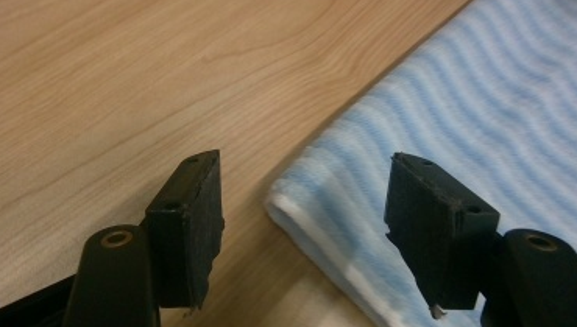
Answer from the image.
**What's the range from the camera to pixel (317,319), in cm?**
12.0 centimeters

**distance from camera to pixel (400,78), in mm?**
168 millimeters

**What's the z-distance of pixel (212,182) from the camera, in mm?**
89 millimeters

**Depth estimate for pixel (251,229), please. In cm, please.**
12.7 centimeters

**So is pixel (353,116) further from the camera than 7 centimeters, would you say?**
yes

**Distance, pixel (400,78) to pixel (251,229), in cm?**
10.3 centimeters

